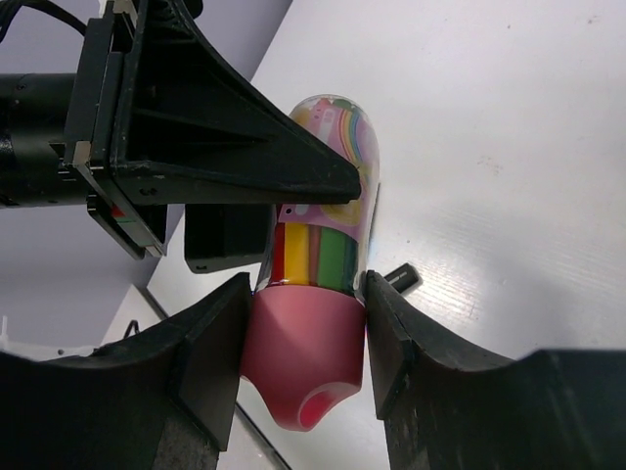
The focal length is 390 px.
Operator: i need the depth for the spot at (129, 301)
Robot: About 30.3 in
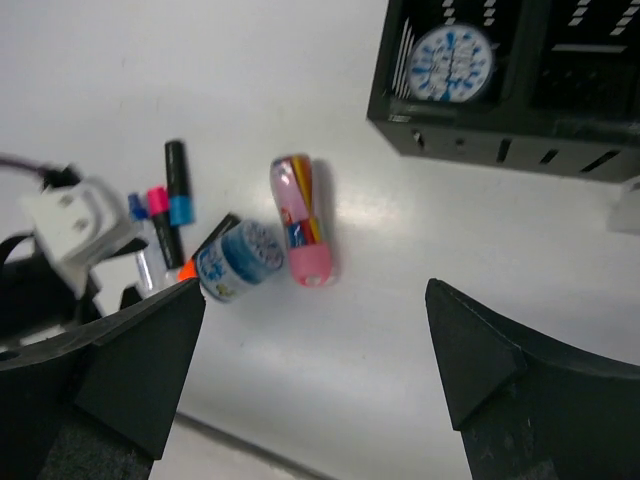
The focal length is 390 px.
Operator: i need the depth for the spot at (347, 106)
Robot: About 16.3 in
